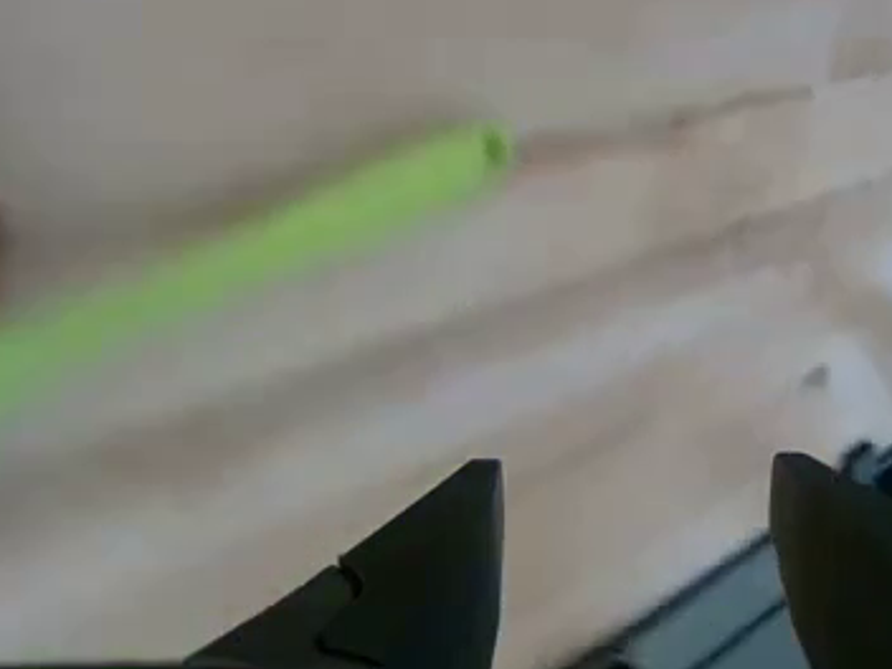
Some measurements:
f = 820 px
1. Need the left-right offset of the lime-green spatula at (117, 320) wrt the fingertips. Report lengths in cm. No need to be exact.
10 centimeters left, more or less.
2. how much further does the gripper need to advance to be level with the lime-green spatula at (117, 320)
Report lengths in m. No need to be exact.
0.06 meters forward.
